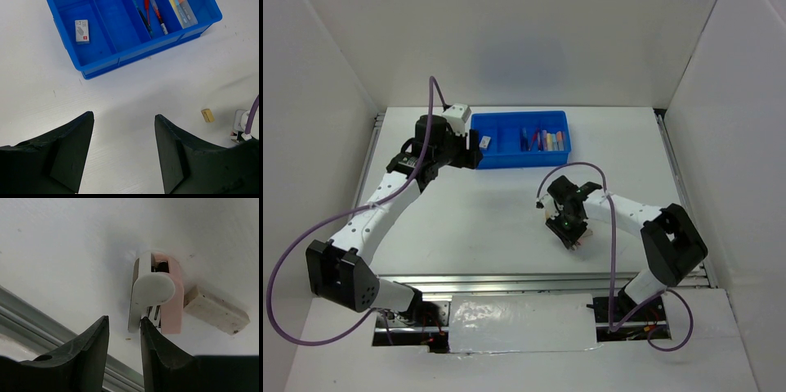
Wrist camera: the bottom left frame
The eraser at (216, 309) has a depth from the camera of 15.2cm.
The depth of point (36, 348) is 23.4cm.
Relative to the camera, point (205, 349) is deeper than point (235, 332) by 3.8cm.
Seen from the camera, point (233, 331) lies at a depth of 16.5cm.
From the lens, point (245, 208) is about 11.3cm away.
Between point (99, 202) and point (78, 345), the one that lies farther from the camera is point (99, 202).
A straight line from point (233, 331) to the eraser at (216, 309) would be 3.1cm long.
